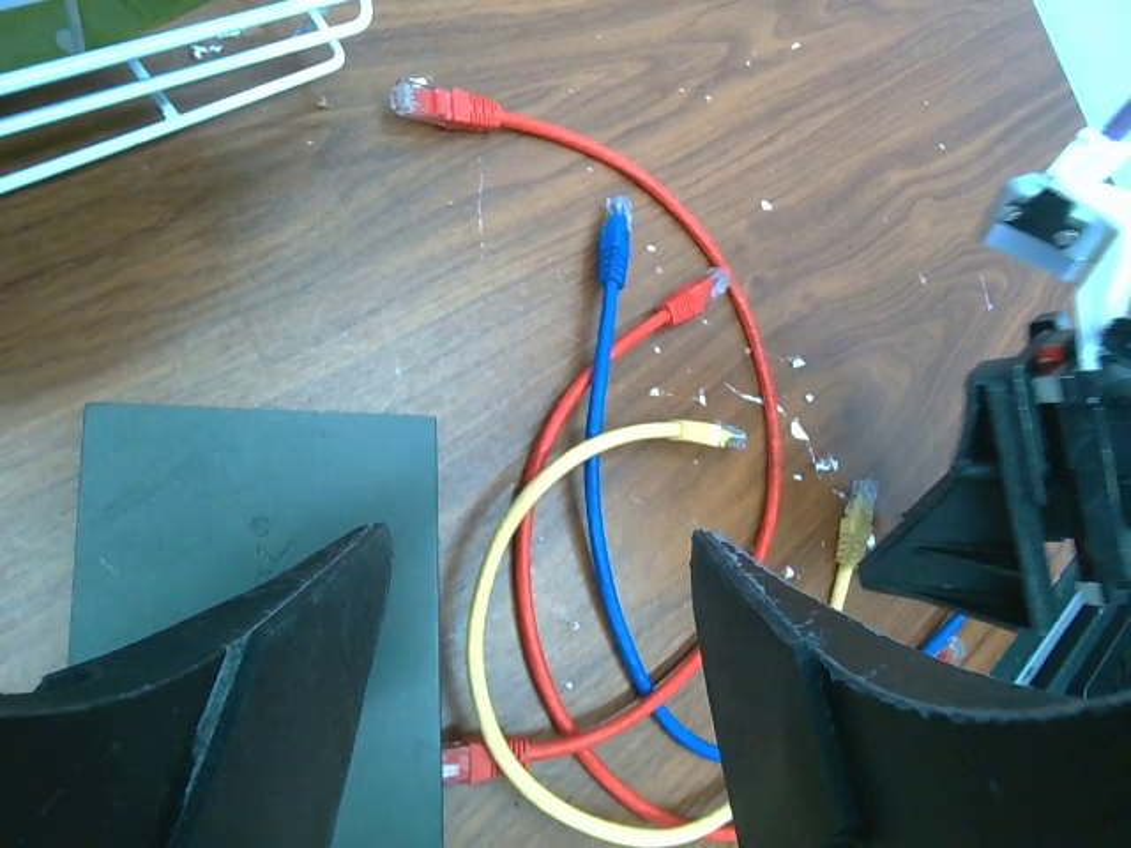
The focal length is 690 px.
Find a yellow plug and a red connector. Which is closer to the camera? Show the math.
Yellow plug: at (854, 537), depth ≈ 34.2 cm
Red connector: at (446, 106), depth ≈ 27.2 cm
Depths: 27.2 < 34.2
Closer to the camera: red connector
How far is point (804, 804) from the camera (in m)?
0.078
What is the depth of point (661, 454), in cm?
30.1
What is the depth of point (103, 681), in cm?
7.1
